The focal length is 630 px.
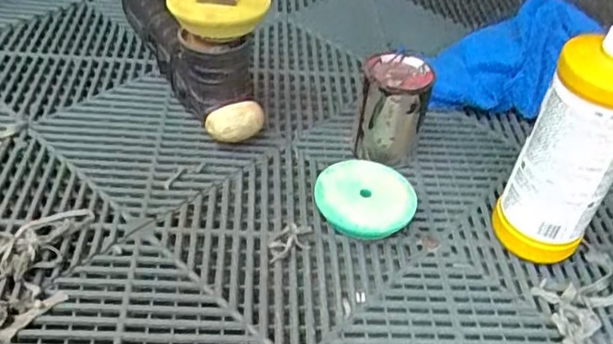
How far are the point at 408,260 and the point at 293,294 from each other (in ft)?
0.381

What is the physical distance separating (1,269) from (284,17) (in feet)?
1.721

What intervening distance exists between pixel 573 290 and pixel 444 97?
293mm

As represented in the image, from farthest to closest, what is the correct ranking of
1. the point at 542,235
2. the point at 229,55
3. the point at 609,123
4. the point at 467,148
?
1. the point at 467,148
2. the point at 229,55
3. the point at 542,235
4. the point at 609,123

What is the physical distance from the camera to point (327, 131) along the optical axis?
0.726 metres

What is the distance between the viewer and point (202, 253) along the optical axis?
1.866 feet

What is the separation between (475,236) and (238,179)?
24.6cm

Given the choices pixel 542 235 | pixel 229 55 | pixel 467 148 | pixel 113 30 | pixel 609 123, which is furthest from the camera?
pixel 113 30

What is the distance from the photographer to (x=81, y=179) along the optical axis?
2.067ft

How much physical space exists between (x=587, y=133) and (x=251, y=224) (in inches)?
12.06

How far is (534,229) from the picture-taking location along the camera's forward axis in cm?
57.3

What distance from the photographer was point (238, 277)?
0.559 m

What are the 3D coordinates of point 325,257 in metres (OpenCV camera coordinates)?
(0.018, 0.080, 0.593)

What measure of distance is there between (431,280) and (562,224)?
128 mm

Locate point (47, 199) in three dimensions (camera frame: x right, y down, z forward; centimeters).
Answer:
(-24.8, 2.6, 60.3)

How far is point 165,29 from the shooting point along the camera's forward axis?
2.434 ft

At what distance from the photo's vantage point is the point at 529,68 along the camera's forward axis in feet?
2.533

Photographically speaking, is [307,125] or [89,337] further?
[307,125]

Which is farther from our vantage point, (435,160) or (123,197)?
(435,160)

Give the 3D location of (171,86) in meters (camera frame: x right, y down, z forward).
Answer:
(-0.154, -0.098, 0.717)

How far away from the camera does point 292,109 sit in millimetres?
761

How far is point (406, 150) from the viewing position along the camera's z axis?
0.677 meters
